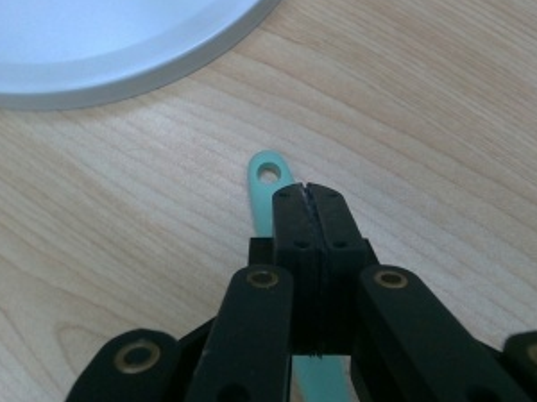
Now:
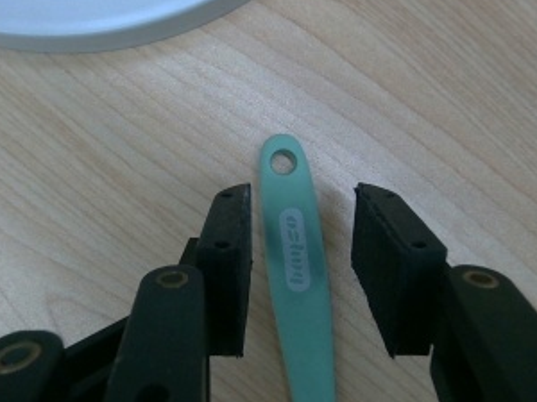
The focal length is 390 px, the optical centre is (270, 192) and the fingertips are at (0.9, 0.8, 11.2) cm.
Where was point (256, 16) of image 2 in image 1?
[234, 63]
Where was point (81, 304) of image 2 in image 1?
[90, 330]
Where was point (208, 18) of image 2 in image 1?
[195, 67]
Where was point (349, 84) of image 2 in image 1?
[319, 106]
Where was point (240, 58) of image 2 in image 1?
[224, 96]
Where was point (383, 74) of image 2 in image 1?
[347, 94]
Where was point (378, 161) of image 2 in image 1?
[354, 167]
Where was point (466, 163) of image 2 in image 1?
[434, 159]
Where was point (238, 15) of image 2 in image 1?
[219, 63]
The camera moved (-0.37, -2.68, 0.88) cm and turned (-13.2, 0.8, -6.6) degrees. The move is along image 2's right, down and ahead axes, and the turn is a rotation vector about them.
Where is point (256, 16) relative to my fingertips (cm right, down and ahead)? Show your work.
Same point in image 1: (234, 63)
Lens distortion: small
Without the rotation = (234, 63) rotated by (13.2, -0.8, 6.6) degrees = (246, -51)
Shift in y = -51 - 16 = -67 px
Pixels from centre = -51 - 192 = -243 px
Depth = (focal length · move down - pixels from centre · move ahead) / shift = (390 · (-2.68) - (-243) · 0.88) / (-67) = (-1045.2 - (-213.84)) / (-67) = -831.36 / (-67) = 12.4 cm
Right of the camera = (x - centre x) · depth / focal length = (256 - 270) · 12.4 / 390 = -0.4 cm
Down from the camera = (y - centre y) · depth / focal length = (16 - 192) · 12.4 / 390 = -5.6 cm
Offset = (right, down, depth) - fingertips = (-0.4, -5.6, 12.4) - (0.9, 0.8, 11.2) = (-1.3, -6.4, 1.2) cm
Between the fingers? no
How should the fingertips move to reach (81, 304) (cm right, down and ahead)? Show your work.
Same point in image 1: (90, 330)
Lens distortion: small
Without the rotation = (90, 330) rotated by (13.2, -0.8, 6.6) degrees = (83, 215)
Shift in y = 215 - 304 = -89 px
Pixels from centre = 215 - 192 = 23 px
Depth = (focal length · move down - pixels from centre · move ahead) / shift = (390 · (-2.68) - 23 · 0.88) / (-89) = (-1045.2 - 20.24) / (-89) = -1065.44 / (-89) = 12.0 cm
Right of the camera = (x - centre x) · depth / focal length = (81 - 270) · 12.0 / 390 = -5.8 cm
Down from the camera = (y - centre y) · depth / focal length = (304 - 192) · 12.0 / 390 = 3.4 cm
Offset = (right, down, depth) - fingertips = (-5.8, 3.4, 12.0) - (0.9, 0.8, 11.2) = (-6.7, 2.6, 0.8) cm
Between the fingers? no
